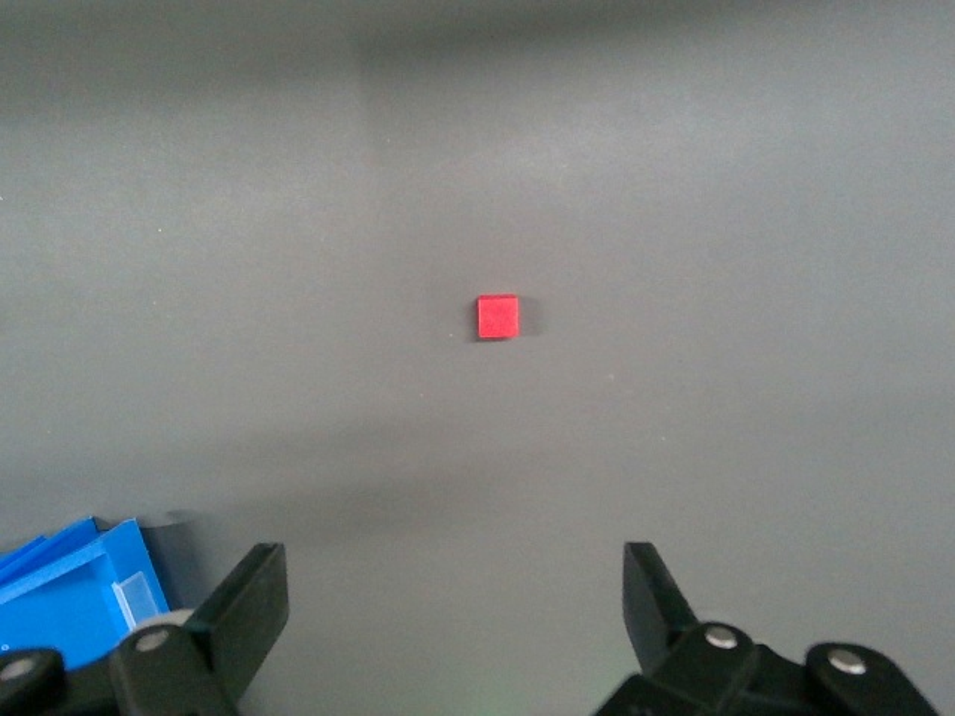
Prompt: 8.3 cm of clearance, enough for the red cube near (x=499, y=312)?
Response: yep

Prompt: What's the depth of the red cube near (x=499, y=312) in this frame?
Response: around 54.9 cm

